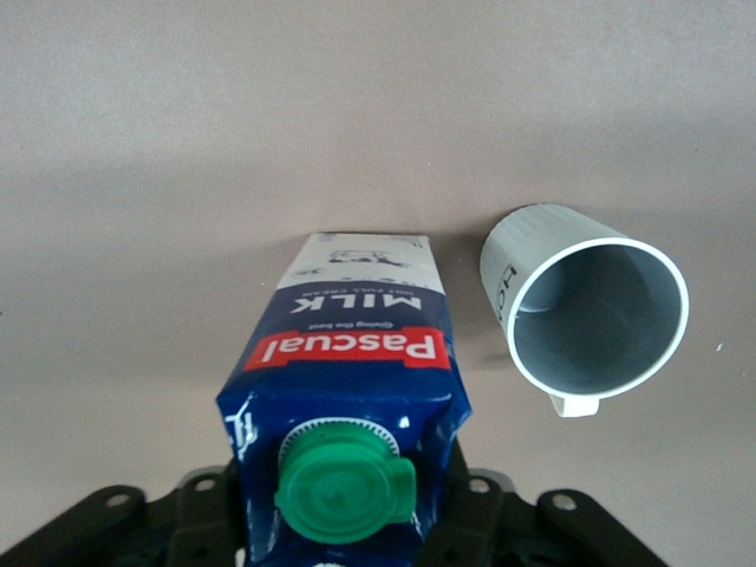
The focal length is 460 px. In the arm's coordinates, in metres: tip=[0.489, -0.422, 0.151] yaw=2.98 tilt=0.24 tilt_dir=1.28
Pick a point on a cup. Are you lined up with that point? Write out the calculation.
Cup: pixel (588, 301)
Where the gripper would land: (353, 461)
Error right in the image ≈ 0.135 m
Error up in the image ≈ 0.012 m
Image right, in the arm's axes = (cos(yaw), sin(yaw)) = (cos(2.98), sin(2.98)) = (-0.987, 0.161)
Image up, in the arm's axes = (-sin(yaw), cos(yaw)) = (-0.161, -0.987)
Move = error right * image right + error up * image up = 0.135 * (-0.987, 0.161) + 0.012 * (-0.161, -0.987) = (-0.135, 0.010) m
Target = tip + move = (0.489, -0.422) + (-0.135, 0.010) = (0.354, -0.412) m
Distance to move = sqrt((-0.135)^2 + 0.010^2) = 0.135 m
Lined up (within 0.02 m)? 0.135 >= 0.02, so no
